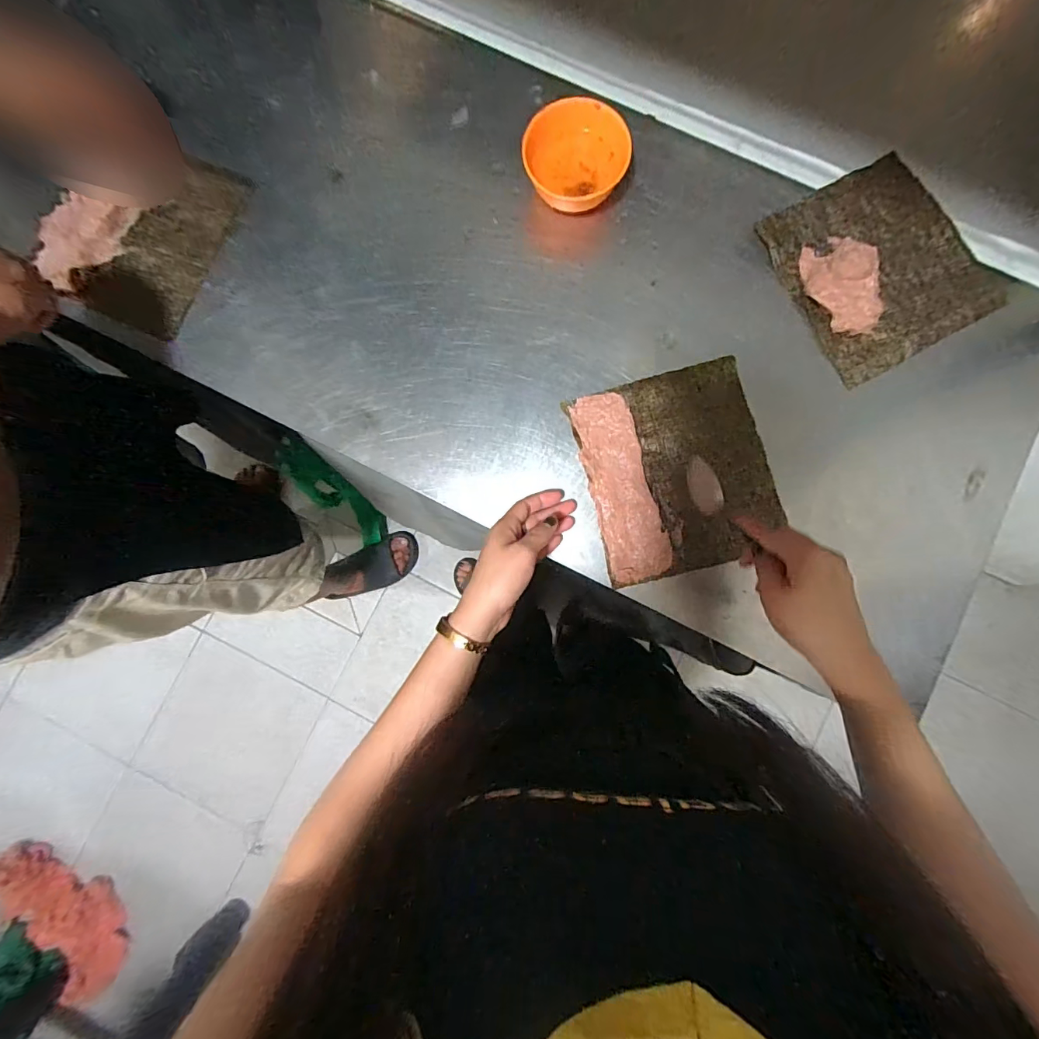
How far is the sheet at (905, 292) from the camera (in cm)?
48.1
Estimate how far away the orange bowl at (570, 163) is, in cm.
48.8
